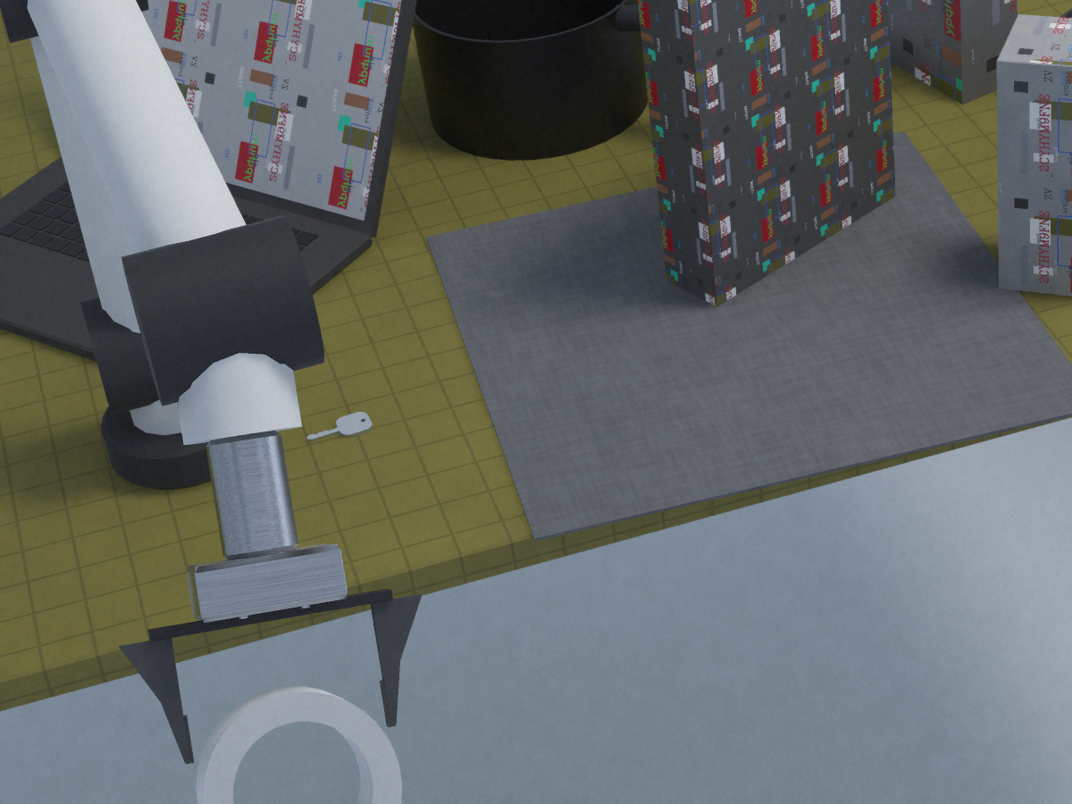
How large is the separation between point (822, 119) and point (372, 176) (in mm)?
374

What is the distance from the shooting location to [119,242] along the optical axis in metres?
1.693

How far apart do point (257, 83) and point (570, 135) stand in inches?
10.47

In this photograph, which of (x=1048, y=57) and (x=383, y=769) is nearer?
(x=383, y=769)

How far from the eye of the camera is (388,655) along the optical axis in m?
1.374

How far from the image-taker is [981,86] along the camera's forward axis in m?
2.099

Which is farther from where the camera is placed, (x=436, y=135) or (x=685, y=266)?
(x=436, y=135)

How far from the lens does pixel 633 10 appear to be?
2.057 m

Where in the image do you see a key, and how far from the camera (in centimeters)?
(347, 427), 182.3 centimeters

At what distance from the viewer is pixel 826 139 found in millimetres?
1903

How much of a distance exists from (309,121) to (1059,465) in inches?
54.73

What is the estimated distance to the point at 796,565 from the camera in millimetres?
3012

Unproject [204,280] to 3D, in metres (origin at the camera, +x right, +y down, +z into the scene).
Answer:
(-0.177, -0.065, 1.327)

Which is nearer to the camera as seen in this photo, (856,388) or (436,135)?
(856,388)

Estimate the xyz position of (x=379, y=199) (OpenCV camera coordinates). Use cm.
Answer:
(-12.7, -16.4, 201.7)

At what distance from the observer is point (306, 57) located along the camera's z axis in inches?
80.45

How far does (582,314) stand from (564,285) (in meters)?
0.044

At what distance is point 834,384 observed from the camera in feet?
5.894
